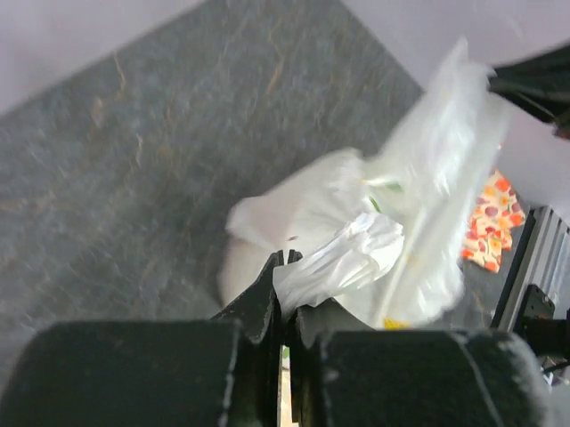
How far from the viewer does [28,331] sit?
0.332 metres

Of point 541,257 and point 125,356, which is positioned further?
point 541,257

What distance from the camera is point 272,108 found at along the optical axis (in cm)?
52.3

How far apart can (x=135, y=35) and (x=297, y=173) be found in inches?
11.17

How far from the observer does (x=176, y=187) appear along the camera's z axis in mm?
431

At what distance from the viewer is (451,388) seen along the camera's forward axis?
0.100ft

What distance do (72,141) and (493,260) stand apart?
669mm

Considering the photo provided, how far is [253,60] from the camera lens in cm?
53.3

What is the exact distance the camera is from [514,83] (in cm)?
27.8

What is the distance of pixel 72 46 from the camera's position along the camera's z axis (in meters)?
0.385

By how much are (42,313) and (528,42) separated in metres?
0.784

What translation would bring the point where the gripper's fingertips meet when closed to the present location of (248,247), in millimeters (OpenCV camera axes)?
(-51, 22, 285)

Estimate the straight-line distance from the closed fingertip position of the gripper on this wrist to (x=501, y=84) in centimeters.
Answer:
26.1

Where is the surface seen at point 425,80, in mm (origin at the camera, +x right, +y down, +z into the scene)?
(270, -268, 692)

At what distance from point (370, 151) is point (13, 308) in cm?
51.3

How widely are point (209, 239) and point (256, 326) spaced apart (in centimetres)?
36.9

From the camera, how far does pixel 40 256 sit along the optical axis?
35.2 cm

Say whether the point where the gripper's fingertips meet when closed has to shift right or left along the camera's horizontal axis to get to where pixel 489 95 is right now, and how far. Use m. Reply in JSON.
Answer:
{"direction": "right", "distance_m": 0.177}

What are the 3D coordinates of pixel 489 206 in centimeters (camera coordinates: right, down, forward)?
(36.9, -1.5, 64.2)

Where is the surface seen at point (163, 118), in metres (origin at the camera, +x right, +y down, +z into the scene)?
(-0.163, -0.123, 0.447)

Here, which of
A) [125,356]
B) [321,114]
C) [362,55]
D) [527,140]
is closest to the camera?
[125,356]

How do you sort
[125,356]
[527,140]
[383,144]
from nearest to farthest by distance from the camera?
1. [125,356]
2. [383,144]
3. [527,140]

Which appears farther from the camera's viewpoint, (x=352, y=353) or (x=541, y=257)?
(x=541, y=257)

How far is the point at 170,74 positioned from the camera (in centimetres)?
46.8

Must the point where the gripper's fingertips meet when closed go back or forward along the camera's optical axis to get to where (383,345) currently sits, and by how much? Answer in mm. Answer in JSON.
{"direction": "back", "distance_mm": 116}

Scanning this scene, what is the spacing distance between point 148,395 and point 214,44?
55.8 centimetres

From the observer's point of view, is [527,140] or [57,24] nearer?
[57,24]
